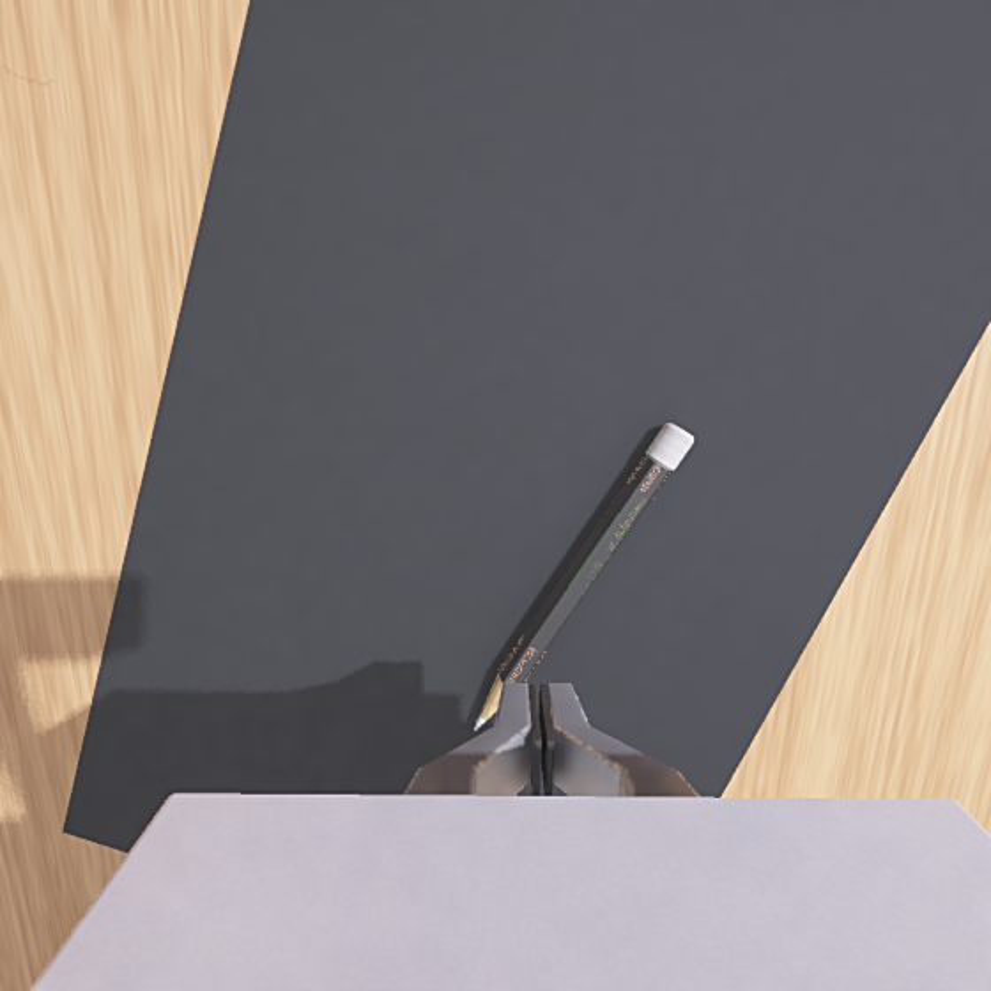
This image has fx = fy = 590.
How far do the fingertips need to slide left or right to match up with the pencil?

2.0 cm to the right

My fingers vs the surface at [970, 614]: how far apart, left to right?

14.6 cm to the right

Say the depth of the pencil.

18.1 cm

